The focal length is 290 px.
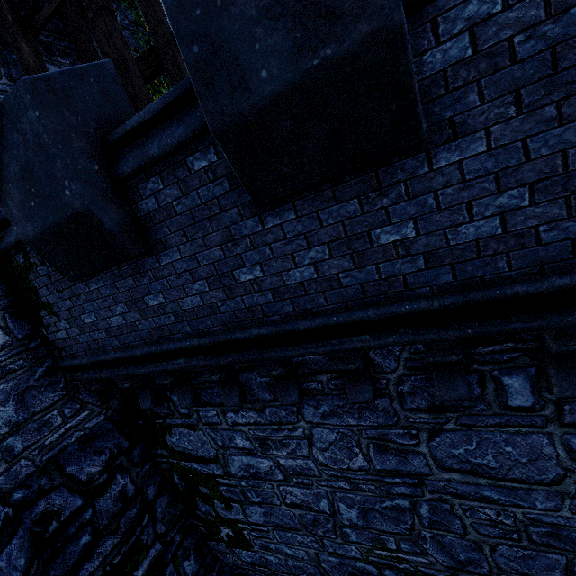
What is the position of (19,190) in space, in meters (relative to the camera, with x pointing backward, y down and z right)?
(-3.12, -1.06, -2.91)

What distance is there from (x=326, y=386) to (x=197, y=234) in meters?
2.55

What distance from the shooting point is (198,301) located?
3480 mm

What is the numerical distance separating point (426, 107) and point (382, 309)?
1594 mm

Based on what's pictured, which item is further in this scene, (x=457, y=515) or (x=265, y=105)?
(x=457, y=515)

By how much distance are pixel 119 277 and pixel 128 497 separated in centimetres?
474

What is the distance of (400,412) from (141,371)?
3.83 m

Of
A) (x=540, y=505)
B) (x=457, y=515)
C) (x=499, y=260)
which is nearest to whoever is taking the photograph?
(x=499, y=260)

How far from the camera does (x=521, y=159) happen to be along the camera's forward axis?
76.9 inches

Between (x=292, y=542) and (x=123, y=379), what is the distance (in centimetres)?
446

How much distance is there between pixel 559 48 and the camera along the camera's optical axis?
1.71 metres

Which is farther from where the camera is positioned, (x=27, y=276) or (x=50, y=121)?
(x=27, y=276)

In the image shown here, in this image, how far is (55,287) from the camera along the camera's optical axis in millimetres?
4445

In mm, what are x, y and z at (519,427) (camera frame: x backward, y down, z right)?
(-3143, 1527, 2529)

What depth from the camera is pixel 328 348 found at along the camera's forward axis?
3.13 m

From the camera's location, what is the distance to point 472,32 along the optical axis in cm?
182

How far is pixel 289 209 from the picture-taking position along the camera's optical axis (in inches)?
105

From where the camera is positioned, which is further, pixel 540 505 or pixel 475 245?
pixel 540 505

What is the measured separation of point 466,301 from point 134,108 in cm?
575

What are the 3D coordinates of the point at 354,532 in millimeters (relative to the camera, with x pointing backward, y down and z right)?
(-4785, 4060, 1099)

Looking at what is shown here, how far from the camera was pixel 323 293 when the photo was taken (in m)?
2.85

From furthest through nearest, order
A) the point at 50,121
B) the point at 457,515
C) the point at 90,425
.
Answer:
the point at 90,425 > the point at 457,515 > the point at 50,121

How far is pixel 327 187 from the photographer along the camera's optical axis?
8.11ft
